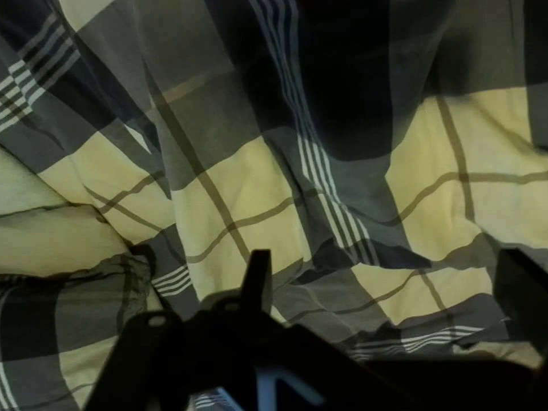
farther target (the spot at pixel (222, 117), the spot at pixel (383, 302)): spot at pixel (383, 302)
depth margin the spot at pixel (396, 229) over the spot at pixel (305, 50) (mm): 95
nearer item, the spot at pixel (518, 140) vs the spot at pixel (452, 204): spot at pixel (518, 140)
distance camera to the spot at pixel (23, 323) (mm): 525
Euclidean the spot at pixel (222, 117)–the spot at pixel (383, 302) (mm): 363
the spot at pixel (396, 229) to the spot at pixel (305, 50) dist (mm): 176
